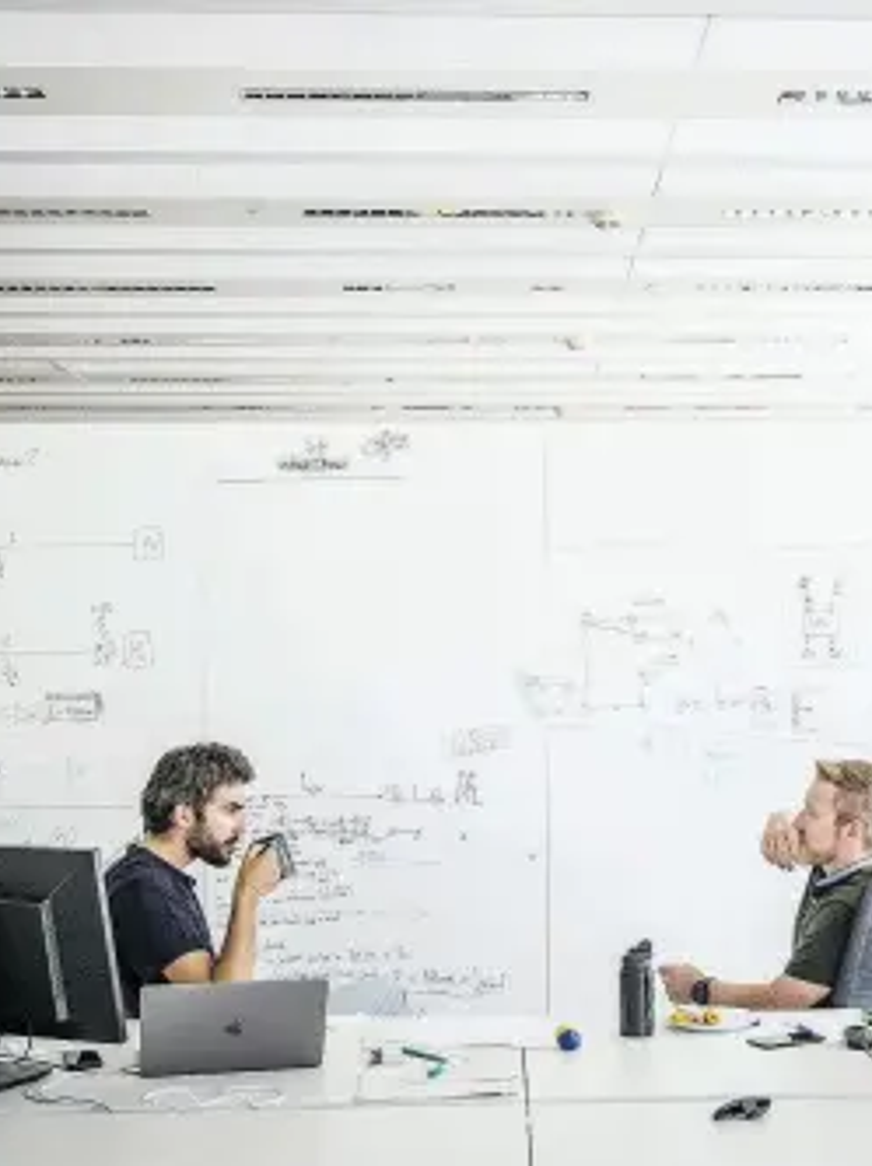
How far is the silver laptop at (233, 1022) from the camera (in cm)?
325.0
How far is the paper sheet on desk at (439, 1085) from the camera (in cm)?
317.2
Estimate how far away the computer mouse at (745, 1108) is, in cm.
297.1
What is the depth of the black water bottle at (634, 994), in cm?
350.6
